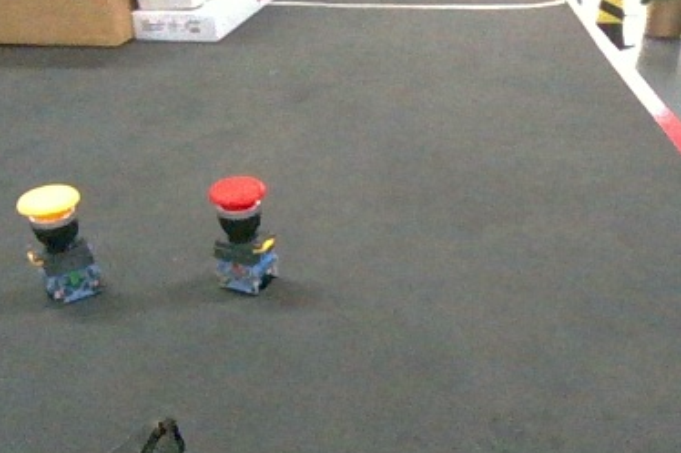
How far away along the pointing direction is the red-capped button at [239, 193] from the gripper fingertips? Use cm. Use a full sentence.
The along-axis distance from the fingertips to the red-capped button at [239, 193] works out to 38.2 cm.
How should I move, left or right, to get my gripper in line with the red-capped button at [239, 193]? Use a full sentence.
Aligning the TCP with the red-capped button at [239, 193] requires a shift to the left.
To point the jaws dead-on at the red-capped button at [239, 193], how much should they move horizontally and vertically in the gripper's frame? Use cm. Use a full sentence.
The alignment correction needed for the red-capped button at [239, 193] in gripper coordinates is 12.7 cm left and 12.9 cm down.
